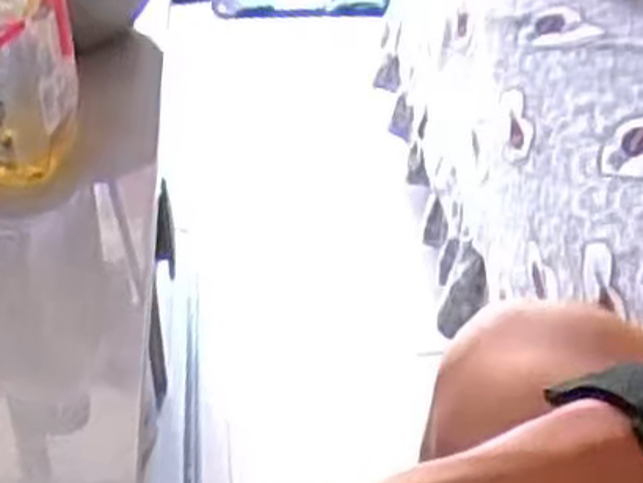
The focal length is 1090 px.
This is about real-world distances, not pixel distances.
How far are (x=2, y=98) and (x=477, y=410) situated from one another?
0.368m

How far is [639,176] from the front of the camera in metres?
0.805

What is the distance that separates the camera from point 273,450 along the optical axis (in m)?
1.851

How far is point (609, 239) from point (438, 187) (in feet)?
1.793

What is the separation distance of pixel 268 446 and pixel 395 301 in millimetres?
403

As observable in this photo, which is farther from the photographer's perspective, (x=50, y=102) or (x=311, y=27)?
(x=311, y=27)

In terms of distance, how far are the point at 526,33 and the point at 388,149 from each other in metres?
0.587

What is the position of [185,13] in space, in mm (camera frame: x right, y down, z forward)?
(-285, -479, 2268)

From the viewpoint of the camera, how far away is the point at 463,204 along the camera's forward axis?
118.7 centimetres

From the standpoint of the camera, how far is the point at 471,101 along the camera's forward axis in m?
1.100

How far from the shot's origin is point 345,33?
2.114m

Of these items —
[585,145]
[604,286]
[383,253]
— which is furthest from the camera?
[383,253]

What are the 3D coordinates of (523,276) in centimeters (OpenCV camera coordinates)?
(17.4, 3.0, 95.8)

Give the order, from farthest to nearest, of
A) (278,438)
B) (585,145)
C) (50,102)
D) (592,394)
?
(278,438), (585,145), (50,102), (592,394)

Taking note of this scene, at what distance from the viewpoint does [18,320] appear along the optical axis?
0.692 meters

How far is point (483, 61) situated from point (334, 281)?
2.488ft

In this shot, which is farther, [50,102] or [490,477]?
[50,102]

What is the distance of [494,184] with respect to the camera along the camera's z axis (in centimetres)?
103.7

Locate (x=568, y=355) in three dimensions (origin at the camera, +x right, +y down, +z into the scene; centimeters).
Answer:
(8.9, 4.1, 40.0)

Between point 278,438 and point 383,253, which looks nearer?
point 383,253

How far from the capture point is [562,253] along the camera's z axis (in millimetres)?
844

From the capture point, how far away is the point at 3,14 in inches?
24.46

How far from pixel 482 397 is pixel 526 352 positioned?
0.91 inches
